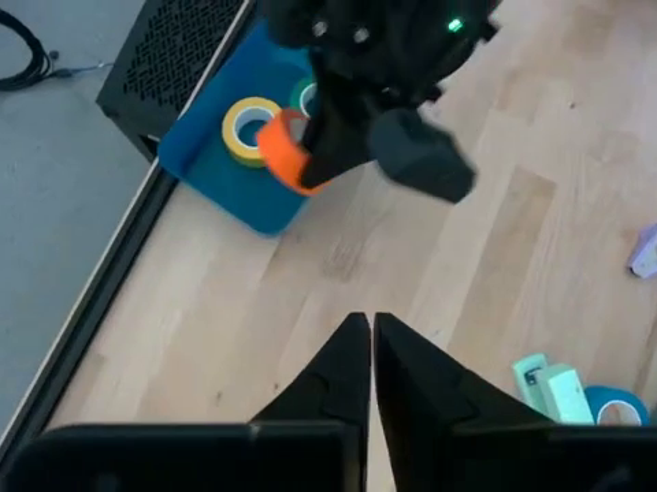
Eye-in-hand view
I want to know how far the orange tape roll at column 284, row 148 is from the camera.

About 296 mm

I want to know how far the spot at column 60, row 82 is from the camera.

About 1292 mm

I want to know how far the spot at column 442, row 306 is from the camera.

About 428 mm

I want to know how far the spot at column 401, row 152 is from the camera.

About 202 mm

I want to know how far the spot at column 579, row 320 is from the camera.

About 437 mm

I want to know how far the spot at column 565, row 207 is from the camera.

About 457 mm

